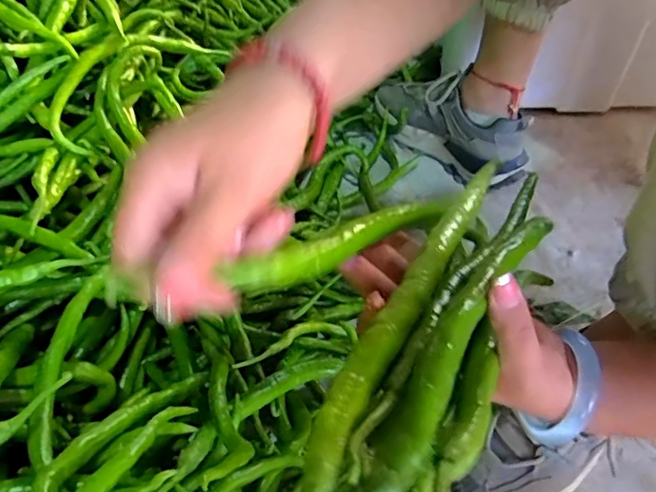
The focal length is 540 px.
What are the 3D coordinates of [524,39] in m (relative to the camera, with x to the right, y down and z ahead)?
(0.217, -0.229, 0.600)

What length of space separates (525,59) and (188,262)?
54.3 cm

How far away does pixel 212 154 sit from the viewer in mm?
205

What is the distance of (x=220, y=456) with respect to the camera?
373mm

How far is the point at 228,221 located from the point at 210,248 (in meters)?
0.013

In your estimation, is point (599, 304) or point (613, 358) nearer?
point (613, 358)

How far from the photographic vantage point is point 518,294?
24.7 cm

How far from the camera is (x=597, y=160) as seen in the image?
0.720 m

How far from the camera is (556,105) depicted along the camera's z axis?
30.87 inches

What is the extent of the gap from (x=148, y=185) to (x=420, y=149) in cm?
56.6

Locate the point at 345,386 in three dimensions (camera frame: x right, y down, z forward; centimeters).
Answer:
(0.7, 5.6, 21.7)

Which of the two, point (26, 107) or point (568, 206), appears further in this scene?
point (568, 206)

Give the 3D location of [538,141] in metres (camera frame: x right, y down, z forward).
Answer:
(0.289, -0.143, 0.745)

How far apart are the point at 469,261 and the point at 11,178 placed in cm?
47.1

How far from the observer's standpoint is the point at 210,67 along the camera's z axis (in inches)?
26.25

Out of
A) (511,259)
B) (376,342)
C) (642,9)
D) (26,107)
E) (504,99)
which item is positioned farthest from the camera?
(642,9)

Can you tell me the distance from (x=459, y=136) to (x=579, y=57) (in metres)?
0.228

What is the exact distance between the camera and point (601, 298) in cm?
56.9

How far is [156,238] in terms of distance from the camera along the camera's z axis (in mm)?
201

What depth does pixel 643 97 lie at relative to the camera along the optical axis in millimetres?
859

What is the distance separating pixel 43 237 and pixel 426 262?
1.102 feet

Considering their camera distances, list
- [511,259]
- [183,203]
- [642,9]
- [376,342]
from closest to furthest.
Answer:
1. [183,203]
2. [376,342]
3. [511,259]
4. [642,9]

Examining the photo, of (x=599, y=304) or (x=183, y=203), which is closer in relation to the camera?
(x=183, y=203)
